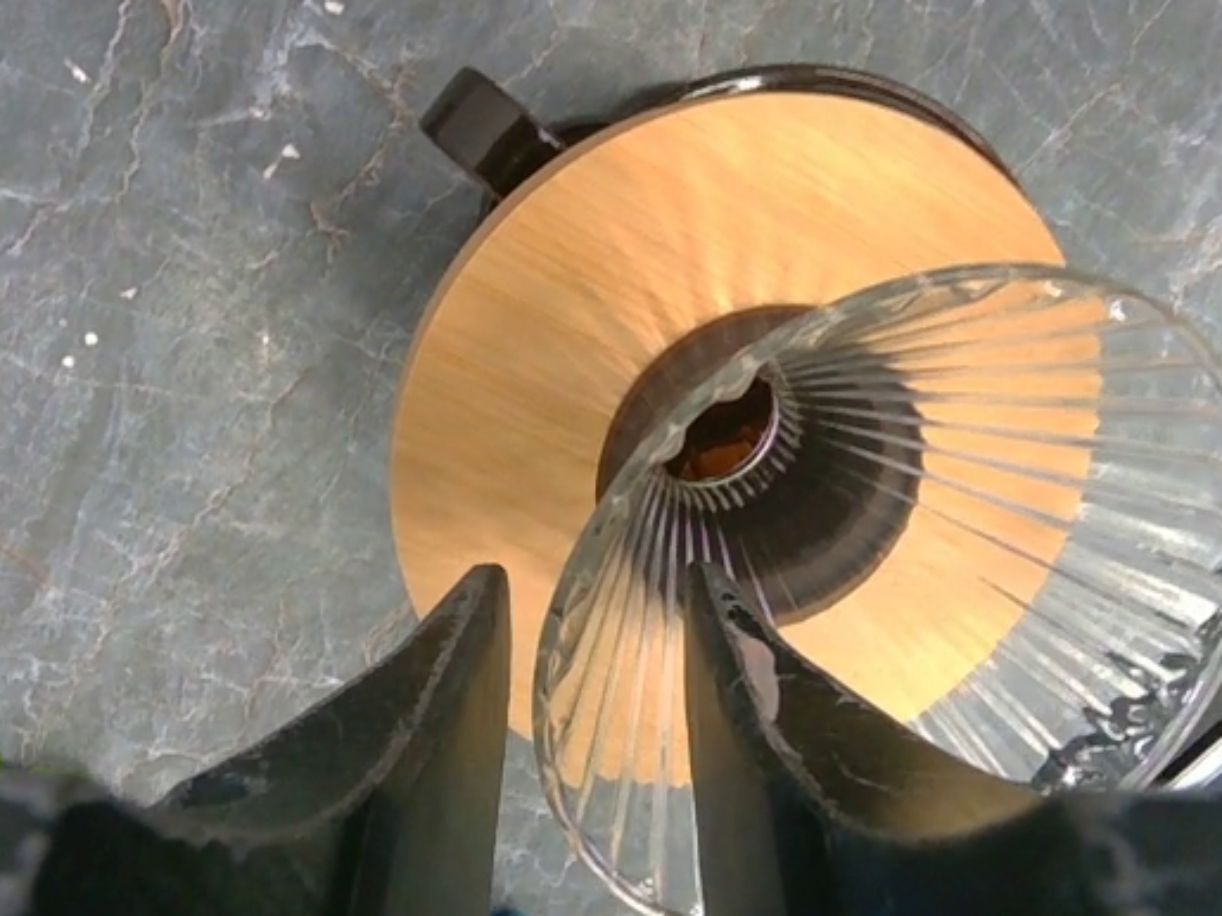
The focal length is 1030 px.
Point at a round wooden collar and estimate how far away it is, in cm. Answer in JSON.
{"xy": [762, 200], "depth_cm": 14.8}
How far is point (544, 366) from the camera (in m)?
0.152
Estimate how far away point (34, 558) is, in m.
0.242
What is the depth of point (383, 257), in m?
0.235
